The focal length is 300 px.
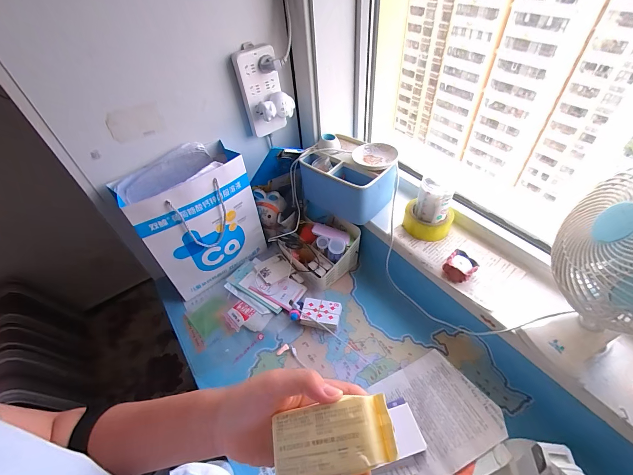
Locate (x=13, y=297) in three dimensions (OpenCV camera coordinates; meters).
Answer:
(-1.235, 0.245, 1.225)

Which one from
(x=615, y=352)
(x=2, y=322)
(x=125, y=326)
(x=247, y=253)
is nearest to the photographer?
(x=615, y=352)

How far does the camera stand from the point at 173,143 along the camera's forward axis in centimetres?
63.8

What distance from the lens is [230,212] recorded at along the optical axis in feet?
2.298

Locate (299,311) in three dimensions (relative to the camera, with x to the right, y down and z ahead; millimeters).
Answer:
(-39, 172, 695)

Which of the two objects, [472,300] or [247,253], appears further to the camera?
[247,253]

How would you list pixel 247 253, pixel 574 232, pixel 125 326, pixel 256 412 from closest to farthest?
pixel 256 412 → pixel 574 232 → pixel 247 253 → pixel 125 326

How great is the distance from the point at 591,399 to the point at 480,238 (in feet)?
1.045

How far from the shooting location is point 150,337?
138.2 cm

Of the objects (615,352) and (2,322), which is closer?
(615,352)

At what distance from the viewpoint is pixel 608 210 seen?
1.163 ft

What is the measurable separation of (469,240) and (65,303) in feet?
5.585

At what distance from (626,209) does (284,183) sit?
0.699 meters

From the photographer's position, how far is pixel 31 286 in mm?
1308

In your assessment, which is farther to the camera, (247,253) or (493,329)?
(247,253)

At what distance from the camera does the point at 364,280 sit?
79.3 centimetres

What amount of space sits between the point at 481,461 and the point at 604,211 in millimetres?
427

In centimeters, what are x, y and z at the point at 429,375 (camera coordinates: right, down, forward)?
(22.7, 27.5, 60.1)

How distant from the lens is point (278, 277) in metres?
0.782

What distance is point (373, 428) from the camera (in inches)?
7.93

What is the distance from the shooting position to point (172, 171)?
664 millimetres

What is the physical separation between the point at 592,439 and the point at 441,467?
0.824 feet

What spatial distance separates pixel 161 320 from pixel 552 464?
1493 mm
